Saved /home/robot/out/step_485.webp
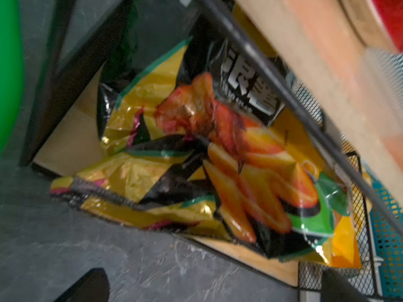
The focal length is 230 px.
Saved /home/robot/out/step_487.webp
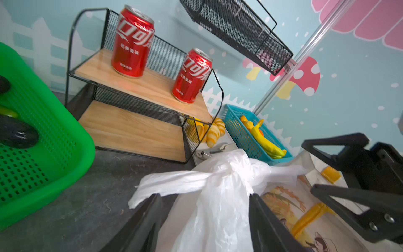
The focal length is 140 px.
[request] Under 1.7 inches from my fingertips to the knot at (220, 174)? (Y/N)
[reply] N
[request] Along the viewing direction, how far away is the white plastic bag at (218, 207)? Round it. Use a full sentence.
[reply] Relative to the camera, the white plastic bag at (218, 207) sits at a depth of 7 inches.
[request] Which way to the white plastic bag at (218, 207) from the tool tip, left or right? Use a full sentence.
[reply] With respect to the fingers, the white plastic bag at (218, 207) is located on the right.
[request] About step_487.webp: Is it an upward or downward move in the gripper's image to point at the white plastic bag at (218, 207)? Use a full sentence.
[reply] To point right at the white plastic bag at (218, 207), the image-frame shift for the gripper is down.
